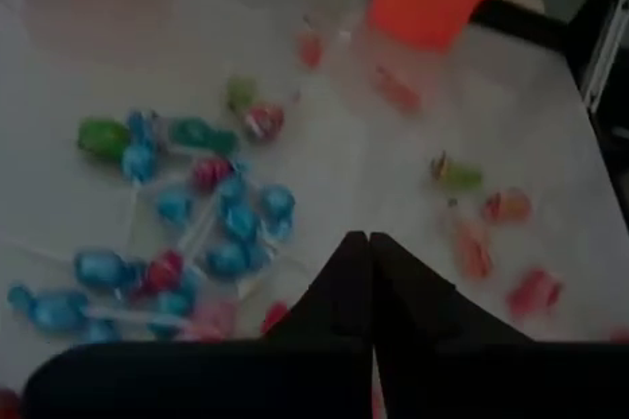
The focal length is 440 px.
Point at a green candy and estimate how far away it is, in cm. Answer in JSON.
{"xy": [104, 135], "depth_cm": 28.1}
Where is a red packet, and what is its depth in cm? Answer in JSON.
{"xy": [535, 297], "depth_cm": 31.0}
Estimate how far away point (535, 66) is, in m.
0.550
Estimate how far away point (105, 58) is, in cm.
35.5
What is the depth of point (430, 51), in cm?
50.4
